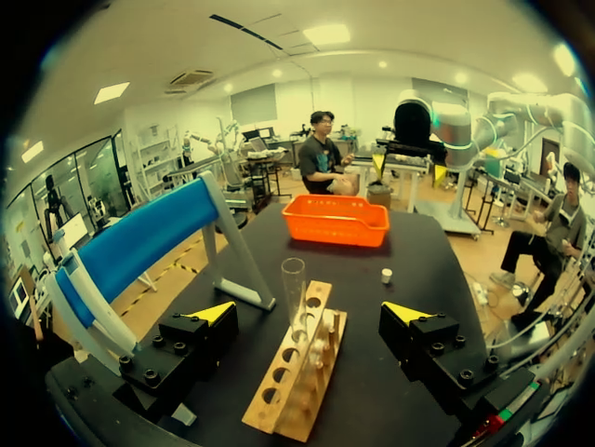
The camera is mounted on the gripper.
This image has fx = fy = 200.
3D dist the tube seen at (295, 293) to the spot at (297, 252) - 0.36m.
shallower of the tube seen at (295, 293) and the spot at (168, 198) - The tube seen at (295, 293).
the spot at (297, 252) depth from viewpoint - 0.53m.
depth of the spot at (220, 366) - 0.26m.
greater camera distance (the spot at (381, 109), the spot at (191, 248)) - The spot at (381, 109).
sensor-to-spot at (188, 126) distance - 3.92m.
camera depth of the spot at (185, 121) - 3.79m.
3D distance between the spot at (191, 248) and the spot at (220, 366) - 2.13m.
